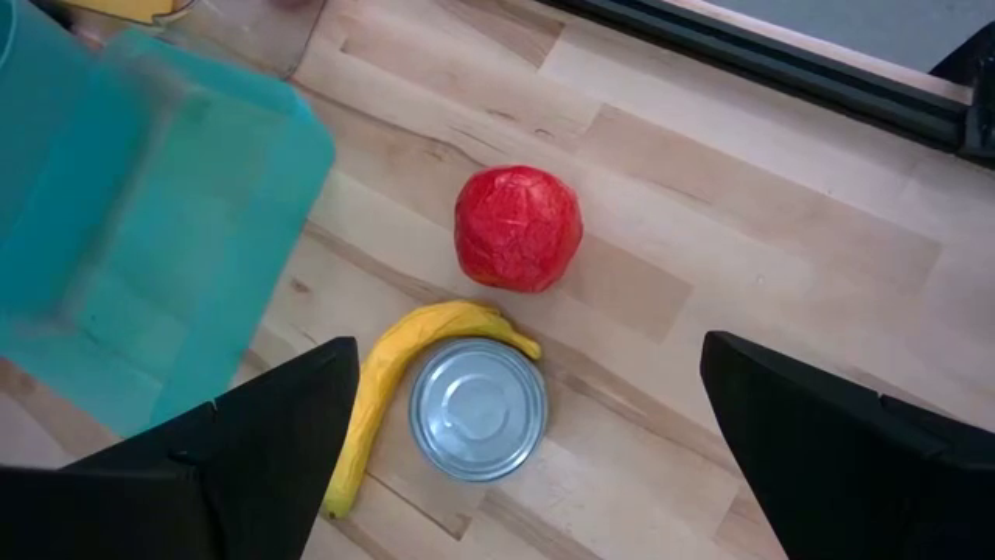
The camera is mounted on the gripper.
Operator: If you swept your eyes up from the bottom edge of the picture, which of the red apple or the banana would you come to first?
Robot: The banana
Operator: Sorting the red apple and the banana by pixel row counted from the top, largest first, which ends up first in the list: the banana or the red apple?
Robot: The banana
